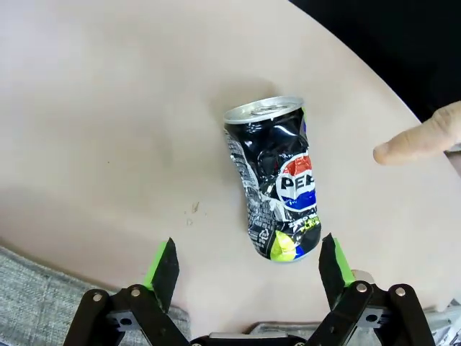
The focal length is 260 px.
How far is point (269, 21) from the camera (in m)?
0.16
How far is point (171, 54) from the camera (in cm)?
15.3
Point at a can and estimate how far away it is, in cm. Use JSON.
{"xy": [277, 184], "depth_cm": 15.8}
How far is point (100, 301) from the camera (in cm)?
8.5
